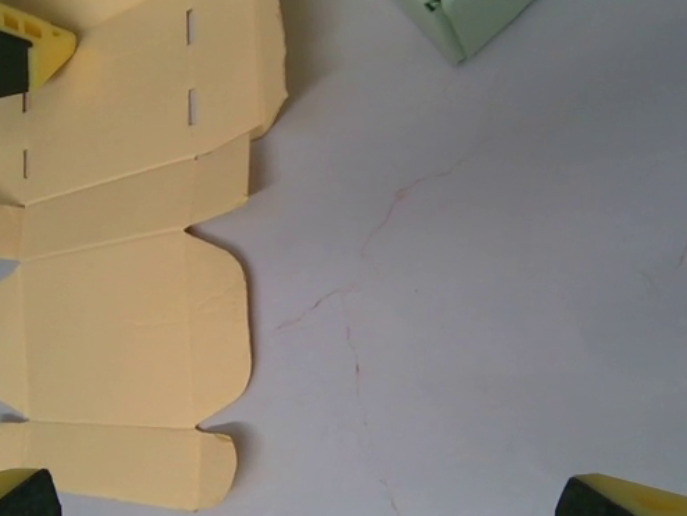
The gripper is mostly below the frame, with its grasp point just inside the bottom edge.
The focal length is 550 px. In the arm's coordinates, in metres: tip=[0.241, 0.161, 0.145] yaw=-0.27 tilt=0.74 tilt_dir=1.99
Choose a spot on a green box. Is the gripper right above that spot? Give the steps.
Green box: pixel (461, 9)
Spot straight below the gripper: (478, 417)
Offset right in the picture ~ 0.004 m
Offset up in the picture ~ 0.147 m
Picture right, in the arm's axes = (cos(yaw), sin(yaw)) = (cos(-0.27), sin(-0.27)) = (0.964, -0.267)
Picture up, in the arm's axes = (-sin(yaw), cos(yaw)) = (0.267, 0.964)
Move = offset right * picture right + offset up * picture up = 0.004 * (0.964, -0.267) + 0.147 * (0.267, 0.964) = (0.043, 0.141) m
Goal = tip + move = (0.241, 0.161) + (0.043, 0.141) = (0.284, 0.302) m
Distance to move = sqrt(0.043**2 + 0.141**2) = 0.147 m
Lined up (within 0.02 m)? 0.147 >= 0.02, so no
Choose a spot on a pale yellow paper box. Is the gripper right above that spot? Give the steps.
Pale yellow paper box: pixel (114, 333)
Spot straight below the gripper: (478, 417)
Offset right in the picture ~ -0.200 m
Offset up in the picture ~ 0.034 m
Picture right, in the arm's axes = (cos(yaw), sin(yaw)) = (cos(-0.27), sin(-0.27)) = (0.964, -0.267)
Picture up, in the arm's axes = (-sin(yaw), cos(yaw)) = (0.267, 0.964)
Move = offset right * picture right + offset up * picture up = -0.200 * (0.964, -0.267) + 0.034 * (0.267, 0.964) = (-0.184, 0.086) m
Goal = tip + move = (0.241, 0.161) + (-0.184, 0.086) = (0.057, 0.247) m
Distance to move = sqrt((-0.184)**2 + 0.086**2) = 0.203 m
Lined up (within 0.02 m)? 0.203 >= 0.02, so no
